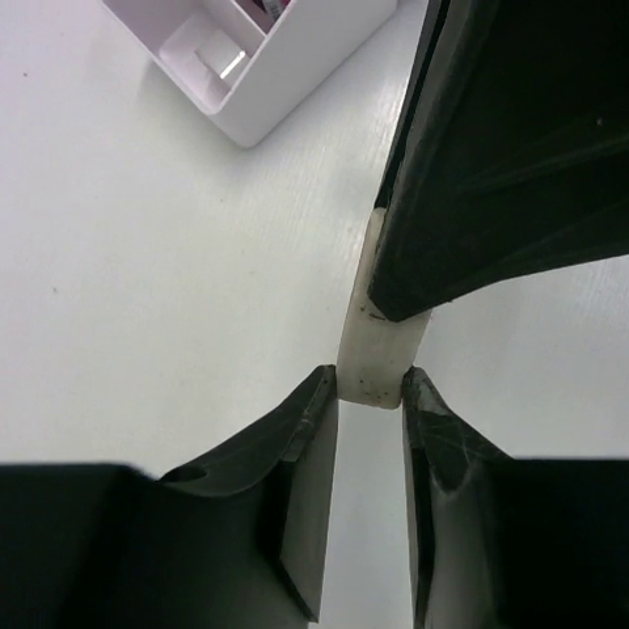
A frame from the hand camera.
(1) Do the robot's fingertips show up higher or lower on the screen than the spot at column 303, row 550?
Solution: Higher.
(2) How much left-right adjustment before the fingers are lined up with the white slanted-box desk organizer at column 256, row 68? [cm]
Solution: Left 6.2 cm.
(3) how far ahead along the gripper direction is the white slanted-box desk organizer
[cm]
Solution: 18.2 cm.
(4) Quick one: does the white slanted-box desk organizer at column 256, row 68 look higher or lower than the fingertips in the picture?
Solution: Higher.
